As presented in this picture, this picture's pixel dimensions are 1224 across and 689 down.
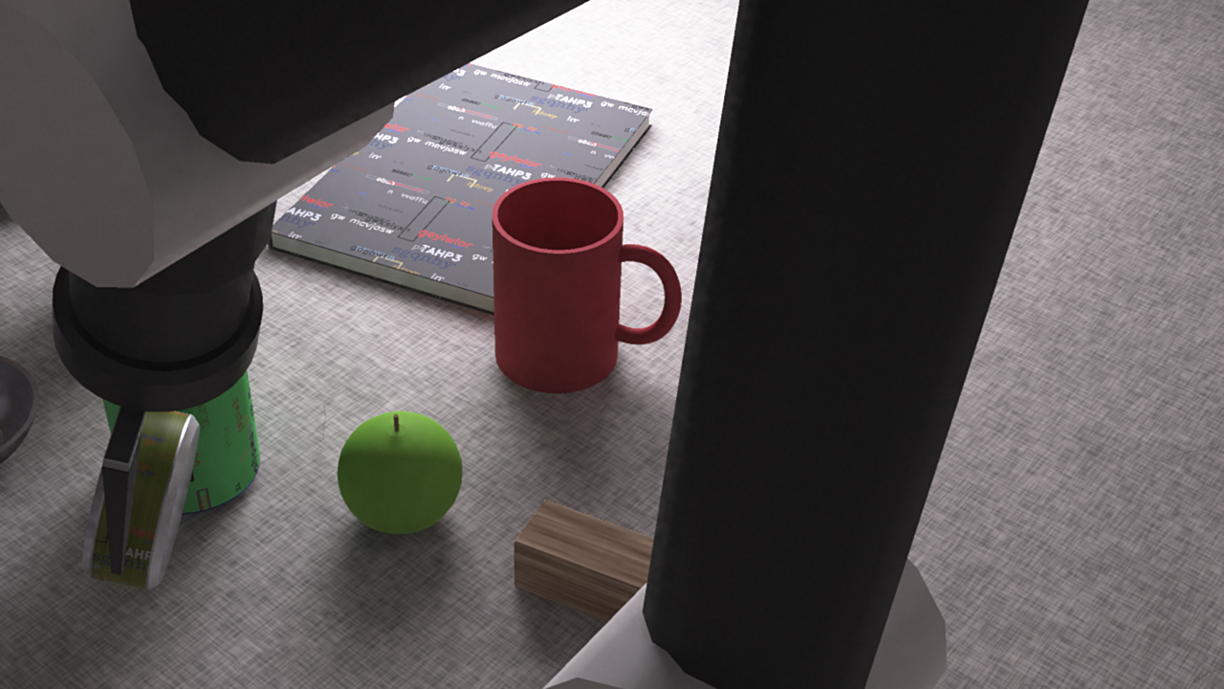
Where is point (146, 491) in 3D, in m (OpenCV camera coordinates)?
(-0.209, 0.066, 0.711)

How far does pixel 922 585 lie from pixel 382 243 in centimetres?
55.7

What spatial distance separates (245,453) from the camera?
837mm

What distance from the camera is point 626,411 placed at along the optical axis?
0.913 m

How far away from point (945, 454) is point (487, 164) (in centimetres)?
37.9

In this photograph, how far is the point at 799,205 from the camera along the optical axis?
357 mm

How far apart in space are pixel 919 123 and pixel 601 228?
59.1 centimetres

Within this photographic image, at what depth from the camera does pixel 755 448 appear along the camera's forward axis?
1.340 feet

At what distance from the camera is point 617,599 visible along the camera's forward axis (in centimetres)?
77.6

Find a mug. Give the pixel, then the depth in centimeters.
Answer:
(566, 288), 87.3 centimeters

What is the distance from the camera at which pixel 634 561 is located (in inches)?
30.62

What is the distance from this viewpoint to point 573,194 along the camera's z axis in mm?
917

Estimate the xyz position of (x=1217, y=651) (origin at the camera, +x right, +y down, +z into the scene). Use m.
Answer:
(0.302, 0.153, 0.789)

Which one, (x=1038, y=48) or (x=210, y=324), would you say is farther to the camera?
(x=210, y=324)

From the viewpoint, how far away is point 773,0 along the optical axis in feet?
1.106

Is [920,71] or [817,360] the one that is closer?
[920,71]

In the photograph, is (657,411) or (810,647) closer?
(810,647)

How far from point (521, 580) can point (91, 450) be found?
0.854 feet

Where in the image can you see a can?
(149, 505)
